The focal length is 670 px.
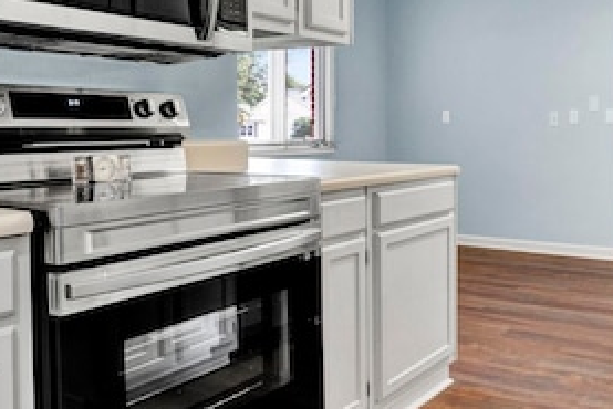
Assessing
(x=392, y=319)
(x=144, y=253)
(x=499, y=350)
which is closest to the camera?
(x=144, y=253)

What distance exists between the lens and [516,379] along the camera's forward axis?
2758 millimetres

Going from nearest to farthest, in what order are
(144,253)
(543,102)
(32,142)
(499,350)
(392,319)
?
(144,253) < (32,142) < (392,319) < (499,350) < (543,102)

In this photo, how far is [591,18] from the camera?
15.8 ft

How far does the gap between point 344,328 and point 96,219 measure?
980 millimetres

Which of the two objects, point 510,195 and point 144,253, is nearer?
point 144,253

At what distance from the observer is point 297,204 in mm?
1934

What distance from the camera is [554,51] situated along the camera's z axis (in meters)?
5.04

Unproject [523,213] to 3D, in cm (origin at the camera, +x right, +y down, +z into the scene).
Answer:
(179, 8, 534)

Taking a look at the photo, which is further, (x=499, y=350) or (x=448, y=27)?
(x=448, y=27)

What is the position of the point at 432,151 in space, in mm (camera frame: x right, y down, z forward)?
(1129, -469, 5858)

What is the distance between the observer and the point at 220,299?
1.75 meters

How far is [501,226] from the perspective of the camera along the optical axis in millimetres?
5472

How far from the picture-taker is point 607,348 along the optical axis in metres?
3.01

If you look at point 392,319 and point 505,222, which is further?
point 505,222

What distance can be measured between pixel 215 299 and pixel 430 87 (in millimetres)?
4436

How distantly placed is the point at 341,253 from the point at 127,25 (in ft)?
2.94

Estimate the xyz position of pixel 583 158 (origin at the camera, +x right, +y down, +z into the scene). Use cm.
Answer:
(217, -35, 495)

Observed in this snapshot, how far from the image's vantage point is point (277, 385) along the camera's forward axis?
1.94m

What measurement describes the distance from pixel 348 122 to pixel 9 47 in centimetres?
379

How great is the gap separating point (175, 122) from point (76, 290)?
1.00 m

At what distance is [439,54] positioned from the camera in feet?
18.7

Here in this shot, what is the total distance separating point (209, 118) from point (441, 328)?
47.0 inches
